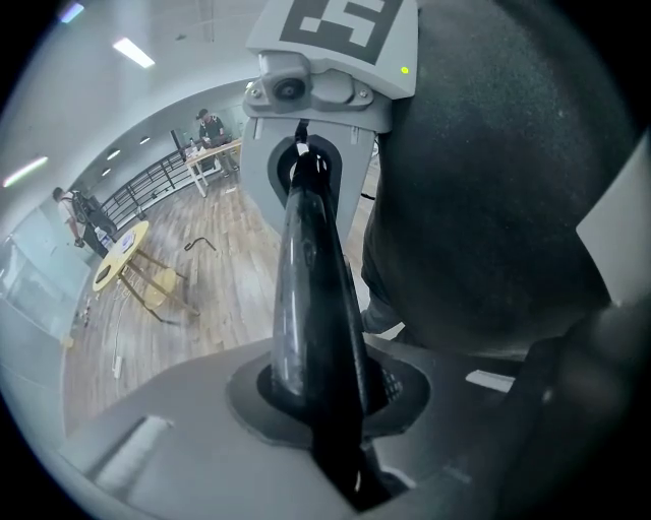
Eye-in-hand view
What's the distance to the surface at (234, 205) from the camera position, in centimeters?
Approximately 200.4 centimeters.
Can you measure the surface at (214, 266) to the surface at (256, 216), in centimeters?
Somewhere around 76.8 centimeters.
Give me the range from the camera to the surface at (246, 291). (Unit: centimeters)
Its depth is about 112.5 centimeters.
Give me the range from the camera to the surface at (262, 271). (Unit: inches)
I'd say 48.6 inches.
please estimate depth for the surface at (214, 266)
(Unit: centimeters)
Depth: 131.5 centimeters.
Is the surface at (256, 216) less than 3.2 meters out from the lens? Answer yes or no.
Yes
